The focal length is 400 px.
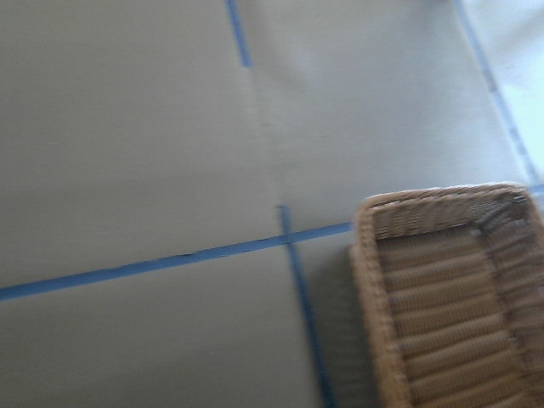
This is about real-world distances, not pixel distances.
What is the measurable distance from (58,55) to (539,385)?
23.57 inches

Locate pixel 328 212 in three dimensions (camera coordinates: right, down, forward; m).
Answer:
(0.060, 0.007, 0.425)

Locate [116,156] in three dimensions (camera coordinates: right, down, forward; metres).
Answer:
(-0.145, -0.046, 0.369)

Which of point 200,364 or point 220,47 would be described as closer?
point 200,364

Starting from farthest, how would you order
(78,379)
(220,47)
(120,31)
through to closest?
(220,47)
(120,31)
(78,379)

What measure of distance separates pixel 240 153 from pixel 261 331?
18.0 centimetres

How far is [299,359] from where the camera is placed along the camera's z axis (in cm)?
35.4

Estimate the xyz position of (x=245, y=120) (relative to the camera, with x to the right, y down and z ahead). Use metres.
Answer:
(-0.030, -0.094, 0.432)

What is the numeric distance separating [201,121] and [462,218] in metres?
0.313

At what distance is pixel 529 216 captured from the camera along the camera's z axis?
1.435 ft

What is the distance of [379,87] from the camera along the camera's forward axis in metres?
0.521

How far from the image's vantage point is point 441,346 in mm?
409

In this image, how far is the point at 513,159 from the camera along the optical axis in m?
0.568

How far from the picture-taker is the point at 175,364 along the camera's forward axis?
327 millimetres

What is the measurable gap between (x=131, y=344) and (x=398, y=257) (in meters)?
0.277

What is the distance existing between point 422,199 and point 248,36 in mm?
275

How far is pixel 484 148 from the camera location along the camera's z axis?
55.3cm

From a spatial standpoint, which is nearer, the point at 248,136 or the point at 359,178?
the point at 248,136

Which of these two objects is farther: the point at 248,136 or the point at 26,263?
the point at 248,136

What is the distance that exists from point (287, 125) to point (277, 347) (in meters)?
0.238

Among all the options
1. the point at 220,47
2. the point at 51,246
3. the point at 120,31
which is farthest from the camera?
the point at 220,47

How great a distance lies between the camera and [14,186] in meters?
0.331

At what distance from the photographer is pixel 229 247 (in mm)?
373
